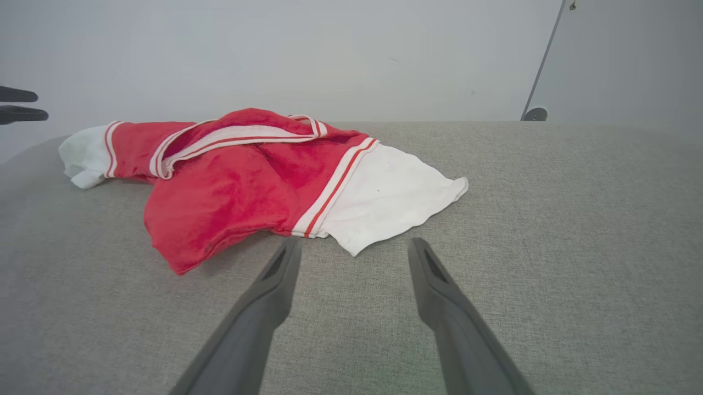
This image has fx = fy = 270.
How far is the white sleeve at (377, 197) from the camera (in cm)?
25.7
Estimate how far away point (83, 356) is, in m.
0.189
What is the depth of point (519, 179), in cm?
26.8
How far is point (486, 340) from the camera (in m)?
0.065
